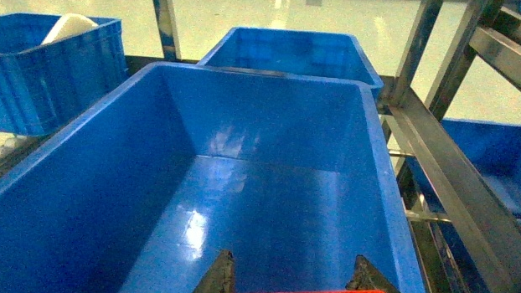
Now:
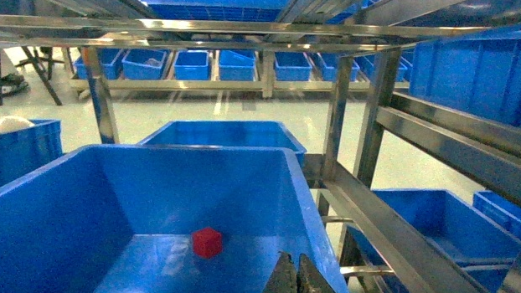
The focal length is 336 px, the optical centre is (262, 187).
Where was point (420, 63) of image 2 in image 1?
out of view
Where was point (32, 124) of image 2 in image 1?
[95, 24]
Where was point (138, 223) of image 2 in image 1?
[201, 144]
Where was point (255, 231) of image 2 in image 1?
[316, 163]
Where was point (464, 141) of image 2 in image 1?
out of view
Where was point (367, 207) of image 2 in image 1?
[437, 148]
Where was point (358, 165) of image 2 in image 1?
[435, 92]
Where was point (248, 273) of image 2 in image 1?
[305, 209]
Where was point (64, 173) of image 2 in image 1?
[134, 96]
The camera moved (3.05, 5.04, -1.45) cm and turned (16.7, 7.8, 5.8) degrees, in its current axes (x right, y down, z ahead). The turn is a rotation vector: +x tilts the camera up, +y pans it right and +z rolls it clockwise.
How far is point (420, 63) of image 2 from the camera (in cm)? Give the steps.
Match in image 1: out of view, so can't triangulate
Depth by eye ≈ 93.4 cm
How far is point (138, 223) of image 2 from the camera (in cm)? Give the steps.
Match in image 1: (201, 144)
Lens distortion: small
Corrected for the turn = (201, 144) rotated by (-16.7, -7.8, -5.8) degrees = (152, 252)
Parallax in y = 252 − 223 = 29 px
Pixels from centre = 252 − 187 = 65 px
Depth = (focal length × move down − pixels from centre × move ahead) ÷ parallax = (336 × 5.04 − 65 × (-1.45)) ÷ 29 = (1693.44 − (-94.25)) ÷ 29 = 1787.69 ÷ 29 = 61.6 cm
